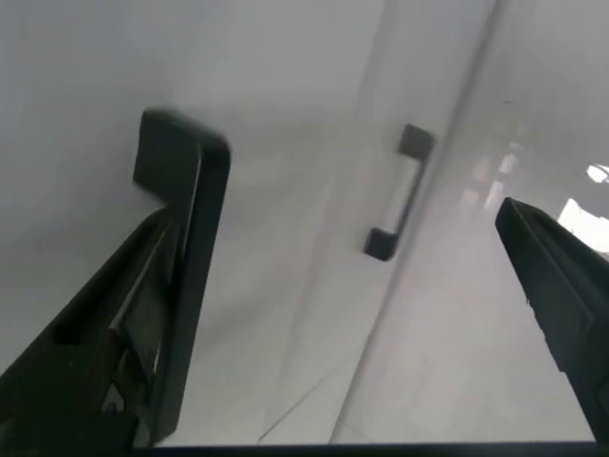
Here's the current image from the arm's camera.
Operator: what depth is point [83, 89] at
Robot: 11.1 cm
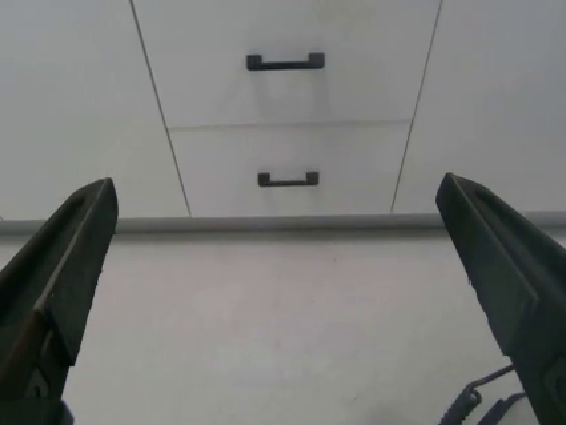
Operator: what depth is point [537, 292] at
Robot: 9.3 cm
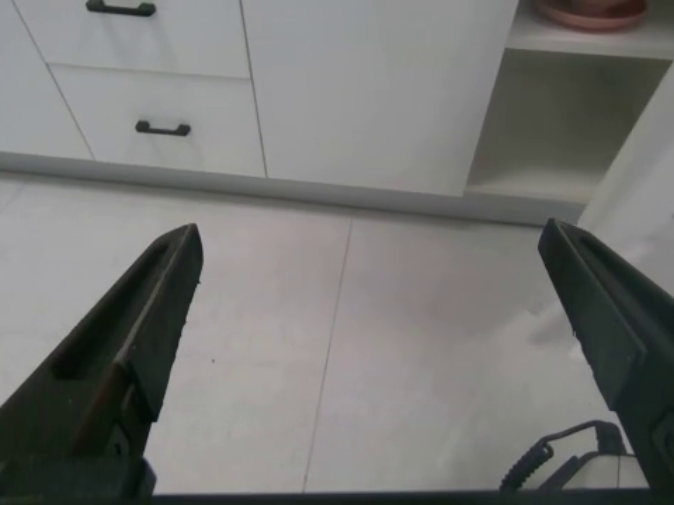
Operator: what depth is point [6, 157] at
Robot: 104.3 cm
